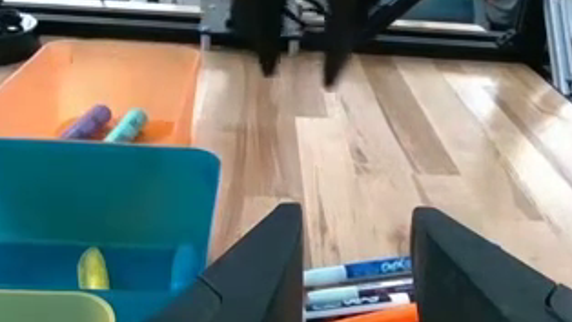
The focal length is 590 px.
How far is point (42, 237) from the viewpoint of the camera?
14.67 inches

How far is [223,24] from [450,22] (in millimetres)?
337

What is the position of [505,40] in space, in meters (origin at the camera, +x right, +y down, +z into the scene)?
(0.301, -0.165, 0.788)

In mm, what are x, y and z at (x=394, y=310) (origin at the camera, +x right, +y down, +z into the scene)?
(60, 82, 325)

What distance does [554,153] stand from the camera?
1.772 ft

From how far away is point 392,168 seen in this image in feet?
1.618

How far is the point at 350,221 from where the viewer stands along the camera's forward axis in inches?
16.46

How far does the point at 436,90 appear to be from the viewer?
2.213ft

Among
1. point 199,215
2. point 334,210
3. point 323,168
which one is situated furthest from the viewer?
point 323,168

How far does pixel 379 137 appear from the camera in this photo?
1.786 ft

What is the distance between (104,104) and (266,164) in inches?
6.68

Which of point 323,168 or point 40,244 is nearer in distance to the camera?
point 40,244

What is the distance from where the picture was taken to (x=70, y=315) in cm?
22.3

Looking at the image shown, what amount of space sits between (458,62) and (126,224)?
553 mm

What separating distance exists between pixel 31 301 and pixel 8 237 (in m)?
0.168

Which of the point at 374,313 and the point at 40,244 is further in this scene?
the point at 40,244

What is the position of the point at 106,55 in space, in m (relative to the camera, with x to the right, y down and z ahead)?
(-0.159, -0.095, 0.530)

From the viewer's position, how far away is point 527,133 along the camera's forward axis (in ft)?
1.890

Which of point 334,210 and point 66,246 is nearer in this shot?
point 66,246

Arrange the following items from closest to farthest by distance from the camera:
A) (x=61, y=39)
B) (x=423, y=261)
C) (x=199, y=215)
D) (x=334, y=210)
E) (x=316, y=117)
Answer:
(x=423, y=261) < (x=199, y=215) < (x=334, y=210) < (x=316, y=117) < (x=61, y=39)

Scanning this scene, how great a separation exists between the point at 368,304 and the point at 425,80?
1.404ft

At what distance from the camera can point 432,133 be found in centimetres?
56.1

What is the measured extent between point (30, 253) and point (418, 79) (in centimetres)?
48.7
